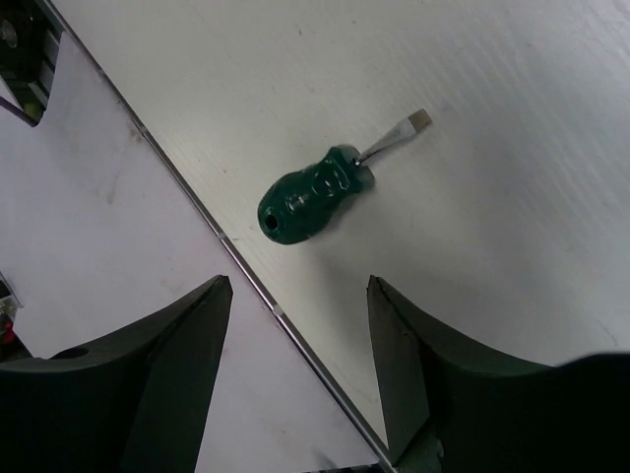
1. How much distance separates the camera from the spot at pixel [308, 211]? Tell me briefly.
Somewhere near 7.2 inches.
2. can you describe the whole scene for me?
a short screwdriver with a green handle is lying on a pale surface, with a thin strip running diagonally beside it. two dark gripper fingers poke in from the bottom, and some partly cut-off objects show along the left edge.
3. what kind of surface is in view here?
it's a pale, whitish flat surface with a thin dark strip running diagonally across it.
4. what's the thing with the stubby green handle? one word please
screwdriver
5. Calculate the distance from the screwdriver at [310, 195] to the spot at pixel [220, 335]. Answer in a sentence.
It's about 3.0 inches.
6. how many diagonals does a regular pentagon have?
a regular pentagon has five diagonals.
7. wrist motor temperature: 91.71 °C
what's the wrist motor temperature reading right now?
the wrist motor temperature reads 91.71 °c.
